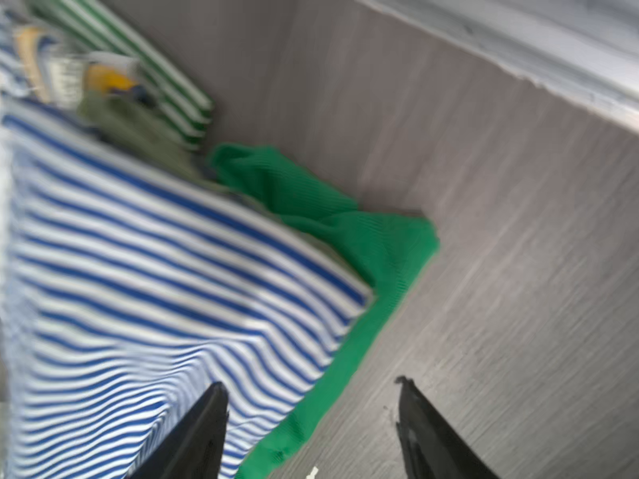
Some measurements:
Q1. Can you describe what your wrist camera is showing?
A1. Your dark gripper fingers are over a grey-brown surface beside a pile of fabric, including a blue-and-white striped piece and a green one, with a pale edge or rail at the upper right.

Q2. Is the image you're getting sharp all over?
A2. No, it looks soft and somewhat blurry, especially the items at the upper left.

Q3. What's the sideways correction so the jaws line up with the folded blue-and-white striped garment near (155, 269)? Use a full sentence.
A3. I need to move sideways to line up with the folded blue-and-white striped garment near (155, 269), and the move is 7 cm left.

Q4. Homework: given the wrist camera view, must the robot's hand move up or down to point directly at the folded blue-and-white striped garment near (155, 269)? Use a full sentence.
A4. To be aimed dead at the folded blue-and-white striped garment near (155, 269), I should move in my camera view up.

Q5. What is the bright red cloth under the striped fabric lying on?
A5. The cloth under the striped fabric is green, not red, and it is lying on a grey-brown surface with a wood-like grain.

